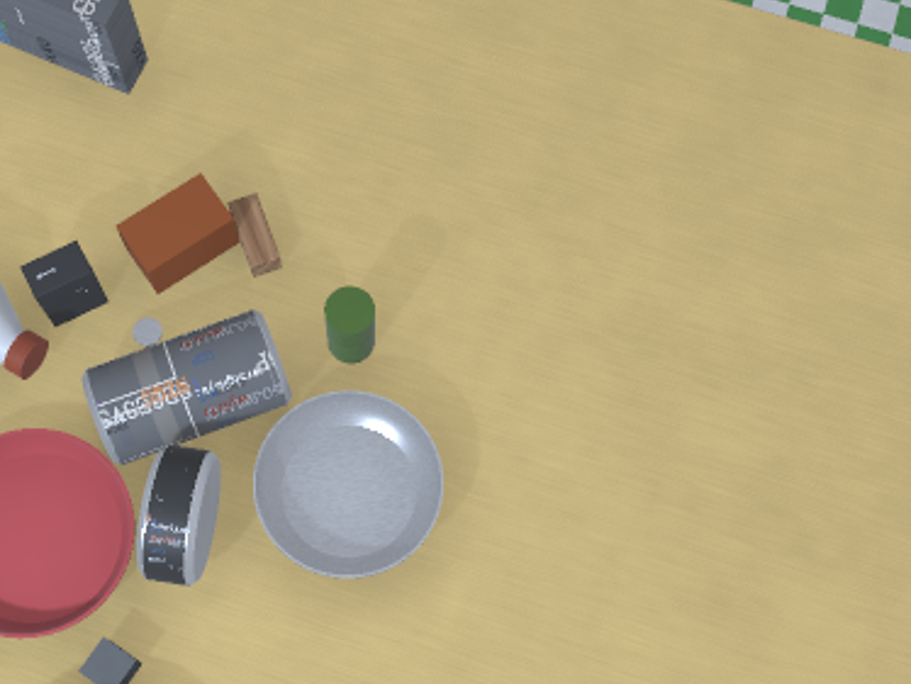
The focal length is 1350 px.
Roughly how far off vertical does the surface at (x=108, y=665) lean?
90 degrees
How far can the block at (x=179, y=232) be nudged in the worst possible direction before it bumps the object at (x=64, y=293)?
2.7 cm
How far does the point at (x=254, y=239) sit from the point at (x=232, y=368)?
11.4 cm
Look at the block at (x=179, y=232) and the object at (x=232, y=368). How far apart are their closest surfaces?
4.7 cm
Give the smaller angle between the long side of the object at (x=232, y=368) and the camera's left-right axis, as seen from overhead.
22 degrees
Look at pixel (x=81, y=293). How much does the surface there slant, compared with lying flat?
90 degrees
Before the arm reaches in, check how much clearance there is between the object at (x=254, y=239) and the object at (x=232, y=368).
3.8 cm
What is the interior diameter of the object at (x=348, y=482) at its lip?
11.8 cm
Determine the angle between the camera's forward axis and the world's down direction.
18 degrees
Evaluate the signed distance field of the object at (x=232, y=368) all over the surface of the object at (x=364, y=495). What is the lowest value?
0.5 cm
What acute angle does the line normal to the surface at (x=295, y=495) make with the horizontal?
89 degrees
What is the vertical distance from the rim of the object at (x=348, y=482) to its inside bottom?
2.5 cm
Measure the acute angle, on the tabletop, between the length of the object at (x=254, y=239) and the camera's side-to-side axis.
69 degrees
